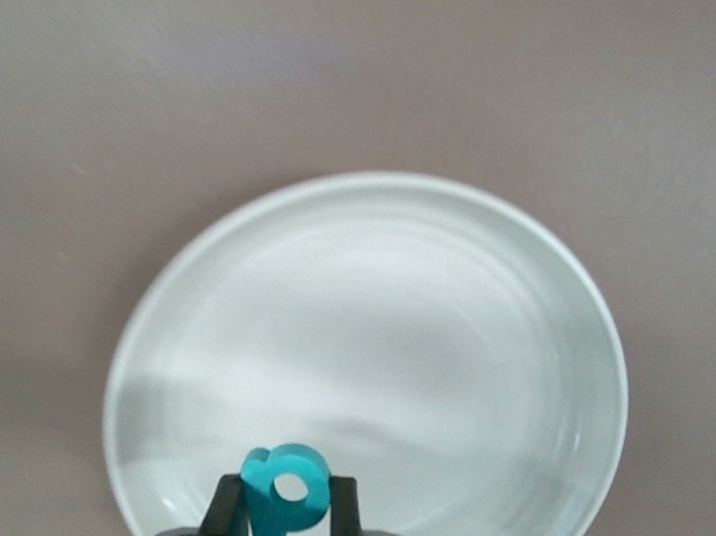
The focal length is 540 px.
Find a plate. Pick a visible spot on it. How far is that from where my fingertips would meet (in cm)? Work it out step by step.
Where the fingertips would meet: pixel (291, 510), depth ≈ 16.4 cm
Plate: pixel (393, 322), depth ≈ 21.4 cm
Ahead = object depth - fingertip depth = 21.4 - 16.4 = 5.0 cm
Right of the fingertips ≈ 3.7 cm
Down from the fingertips ≈ -5.6 cm
Distance = sqrt(ahead^2 + right^2 + down^2) = sqrt(5.0^2 + 3.7^2 + (-5.6)^2) = 8.4 cm
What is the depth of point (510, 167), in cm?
20.8
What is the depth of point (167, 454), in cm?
21.7
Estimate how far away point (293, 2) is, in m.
0.187
